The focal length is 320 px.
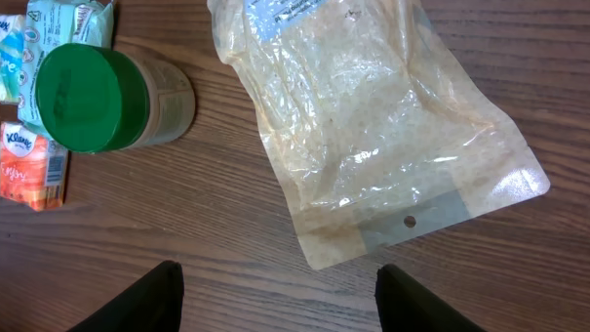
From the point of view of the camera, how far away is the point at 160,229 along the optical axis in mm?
288

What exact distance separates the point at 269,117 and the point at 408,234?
12.3cm

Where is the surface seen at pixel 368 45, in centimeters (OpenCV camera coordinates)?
(4.4, -7.2, 19.0)

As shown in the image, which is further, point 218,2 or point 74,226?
point 74,226

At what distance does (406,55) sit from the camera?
191 millimetres

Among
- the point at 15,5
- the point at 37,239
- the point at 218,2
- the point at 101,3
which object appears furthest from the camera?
the point at 37,239

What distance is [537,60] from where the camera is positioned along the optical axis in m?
0.198

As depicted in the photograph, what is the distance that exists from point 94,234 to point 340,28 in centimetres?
29.8

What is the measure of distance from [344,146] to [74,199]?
27.3 centimetres

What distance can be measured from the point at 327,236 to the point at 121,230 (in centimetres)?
20.3

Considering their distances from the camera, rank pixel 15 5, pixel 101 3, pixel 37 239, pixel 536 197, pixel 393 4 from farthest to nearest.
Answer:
pixel 37 239 → pixel 15 5 → pixel 101 3 → pixel 536 197 → pixel 393 4

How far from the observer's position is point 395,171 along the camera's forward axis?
21.0cm

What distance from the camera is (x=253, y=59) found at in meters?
0.216

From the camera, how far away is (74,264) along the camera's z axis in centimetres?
32.2

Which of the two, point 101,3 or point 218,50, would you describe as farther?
point 101,3

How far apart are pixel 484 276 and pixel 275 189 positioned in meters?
0.164

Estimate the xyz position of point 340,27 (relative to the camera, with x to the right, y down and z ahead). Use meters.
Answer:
(0.028, -0.084, 0.191)

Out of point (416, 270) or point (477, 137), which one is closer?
point (477, 137)

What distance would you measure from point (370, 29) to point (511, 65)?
9.6 cm

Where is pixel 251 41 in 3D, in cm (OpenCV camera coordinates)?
(-3.0, -8.4, 21.2)

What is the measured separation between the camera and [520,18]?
19.6 cm

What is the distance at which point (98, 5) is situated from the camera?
9.99 inches

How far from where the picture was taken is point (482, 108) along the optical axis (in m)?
0.188
